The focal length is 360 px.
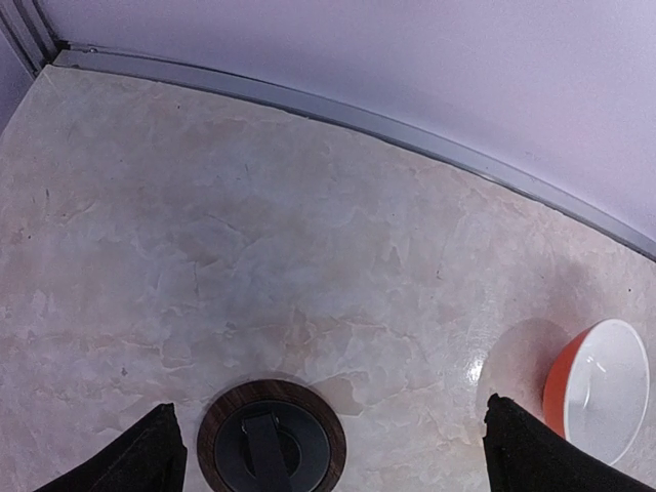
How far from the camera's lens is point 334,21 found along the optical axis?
216mm

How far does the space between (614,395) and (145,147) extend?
17.03 inches

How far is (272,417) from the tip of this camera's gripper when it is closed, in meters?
0.111

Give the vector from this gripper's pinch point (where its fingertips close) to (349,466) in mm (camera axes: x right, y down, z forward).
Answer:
(12, 94, 114)

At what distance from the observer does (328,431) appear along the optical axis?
0.681ft

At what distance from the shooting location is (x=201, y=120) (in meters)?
0.252

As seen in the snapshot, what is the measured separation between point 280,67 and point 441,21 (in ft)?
0.449

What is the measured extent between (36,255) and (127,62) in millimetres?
190

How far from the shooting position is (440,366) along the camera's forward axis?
236 millimetres

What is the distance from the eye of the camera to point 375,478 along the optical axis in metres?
0.208

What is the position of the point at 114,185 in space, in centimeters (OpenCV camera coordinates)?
(-15.4, -4.4, 22.7)

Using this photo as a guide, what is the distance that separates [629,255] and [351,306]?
12.91 inches

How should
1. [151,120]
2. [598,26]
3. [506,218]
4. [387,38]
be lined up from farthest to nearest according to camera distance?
[506,218] → [151,120] → [387,38] → [598,26]

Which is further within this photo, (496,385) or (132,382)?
(496,385)

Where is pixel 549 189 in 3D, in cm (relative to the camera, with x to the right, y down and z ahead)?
(22.1, -5.7, 31.3)

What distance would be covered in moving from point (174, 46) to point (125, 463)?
31.6 centimetres

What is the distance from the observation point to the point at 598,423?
0.222 meters

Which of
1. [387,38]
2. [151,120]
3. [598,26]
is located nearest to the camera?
[598,26]

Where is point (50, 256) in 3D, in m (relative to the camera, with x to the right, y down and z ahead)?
(-0.197, 0.007, 0.205)

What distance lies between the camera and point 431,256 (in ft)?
0.842

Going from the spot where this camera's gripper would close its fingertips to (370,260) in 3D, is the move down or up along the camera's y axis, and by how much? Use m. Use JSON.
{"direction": "up", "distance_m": 0.041}

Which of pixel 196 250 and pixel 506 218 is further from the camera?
pixel 506 218

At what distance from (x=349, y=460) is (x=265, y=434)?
0.226 ft

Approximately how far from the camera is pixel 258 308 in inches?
8.87

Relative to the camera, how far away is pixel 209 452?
0.191m

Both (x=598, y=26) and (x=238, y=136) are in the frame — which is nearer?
(x=598, y=26)

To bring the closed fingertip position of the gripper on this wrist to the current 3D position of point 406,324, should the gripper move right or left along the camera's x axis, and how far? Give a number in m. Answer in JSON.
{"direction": "right", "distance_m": 0.052}
